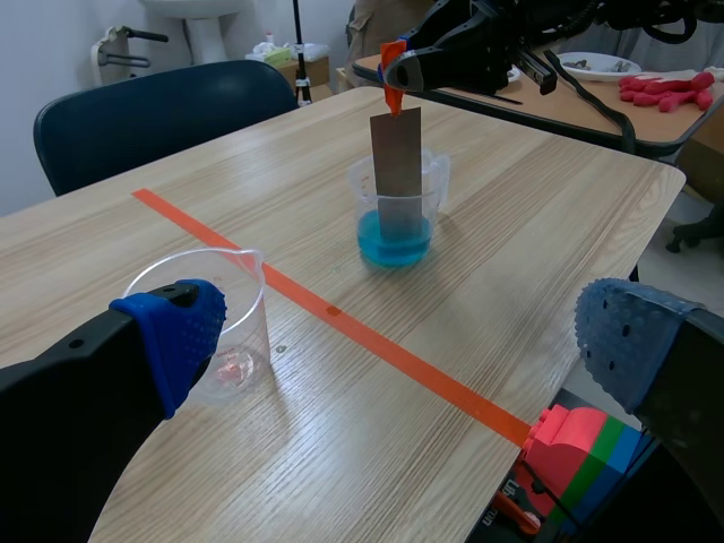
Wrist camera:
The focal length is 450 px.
Input: If you measured from the camera, would point (498,347) or point (269,268) be closer?
Output: Weighing point (498,347) against point (269,268) for camera distance, the nearer is point (498,347).
Input: Depth reading at point (264,241)?
Output: In camera coordinates, point (264,241) has a depth of 19.0 inches.
Input: Which of these is closer to the viewer: point (387,419) or point (112,273)?
Output: Of point (112,273) and point (387,419), the one nearer the lens is point (387,419).
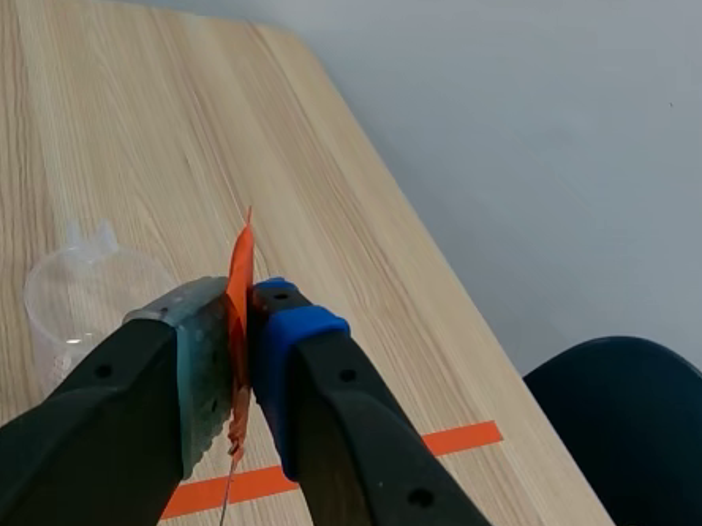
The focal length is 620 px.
Input: If you measured from the camera, would point (3,277) or point (358,182) be closer?
Output: Weighing point (3,277) against point (358,182) for camera distance, the nearer is point (3,277).
Input: Depth reading at point (698,147)?
Output: In camera coordinates, point (698,147) has a depth of 36.3 inches.
Input: Which of these is closer to the viewer: point (408,111) or point (8,473)?
Output: Of point (8,473) and point (408,111), the one nearer the lens is point (8,473).
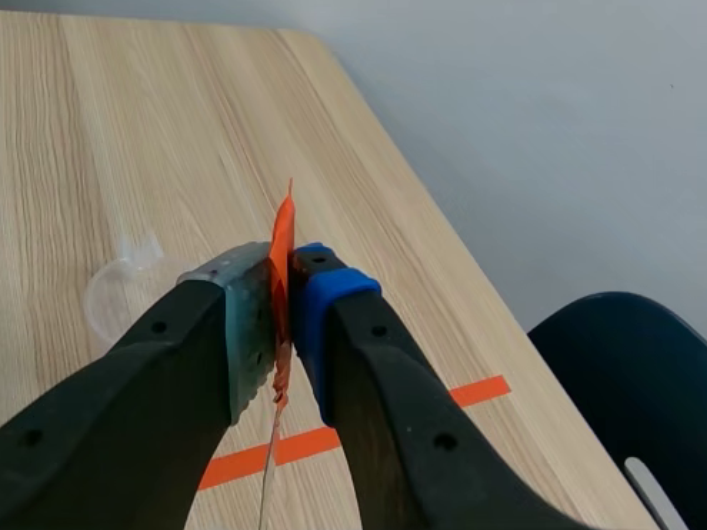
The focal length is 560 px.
Input: If you measured from the camera, would point (97,55) or point (212,469) be closer?
Output: Weighing point (97,55) against point (212,469) for camera distance, the nearer is point (212,469).
Input: Depth reading at point (164,260)?
Output: In camera coordinates, point (164,260) has a depth of 21.1 inches.
Input: Which of these is closer to the viewer: point (293,126) or point (619,255)?
Output: Of point (619,255) and point (293,126), the one nearer the lens is point (293,126).
